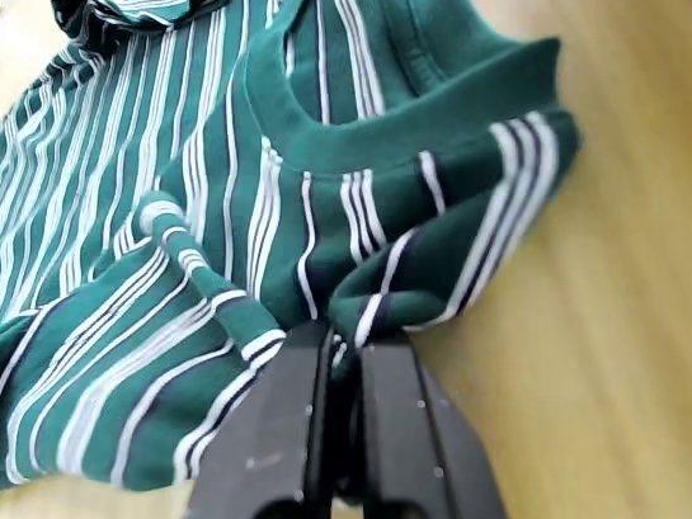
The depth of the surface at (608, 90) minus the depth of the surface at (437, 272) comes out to 2.4 cm.
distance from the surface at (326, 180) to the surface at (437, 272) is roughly 4.2 cm
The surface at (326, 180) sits 10.7 cm from the camera.
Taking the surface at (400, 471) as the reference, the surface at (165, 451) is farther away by 4.2 cm.
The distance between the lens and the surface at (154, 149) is 18.2 cm.
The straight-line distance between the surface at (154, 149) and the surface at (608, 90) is 17.7 cm.
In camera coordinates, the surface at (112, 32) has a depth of 27.7 cm.
